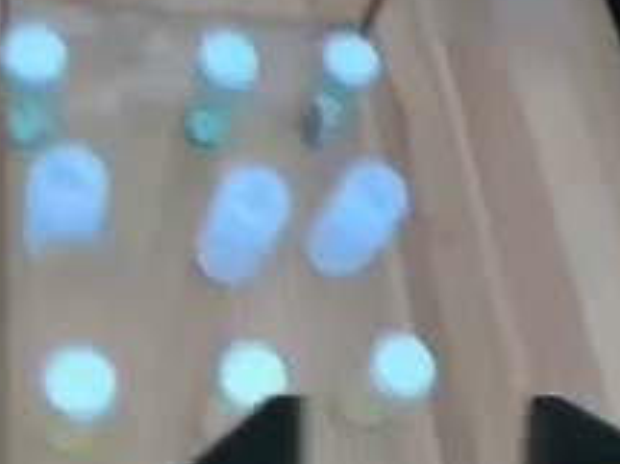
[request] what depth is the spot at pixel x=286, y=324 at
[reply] 17.8 inches
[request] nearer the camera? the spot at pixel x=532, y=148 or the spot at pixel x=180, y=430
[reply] the spot at pixel x=180, y=430
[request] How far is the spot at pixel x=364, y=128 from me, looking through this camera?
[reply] 23.0 inches
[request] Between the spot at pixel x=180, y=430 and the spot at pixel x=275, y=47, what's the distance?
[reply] 9.1 inches
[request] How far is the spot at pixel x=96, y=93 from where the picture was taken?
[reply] 19.2 inches
